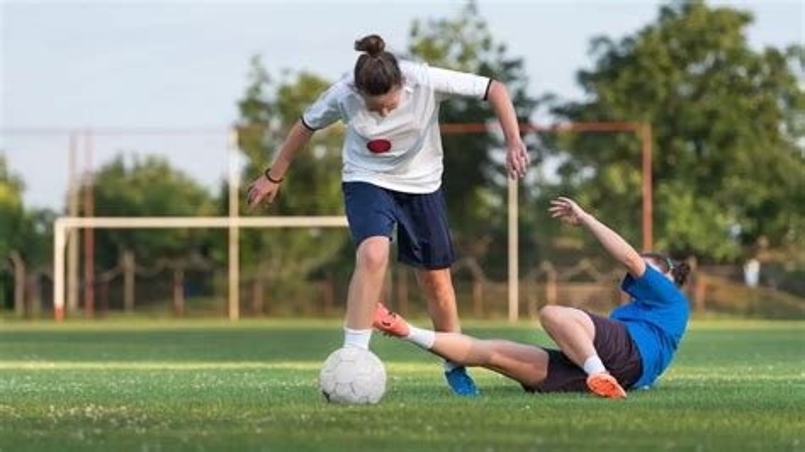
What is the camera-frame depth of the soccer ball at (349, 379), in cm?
837.5
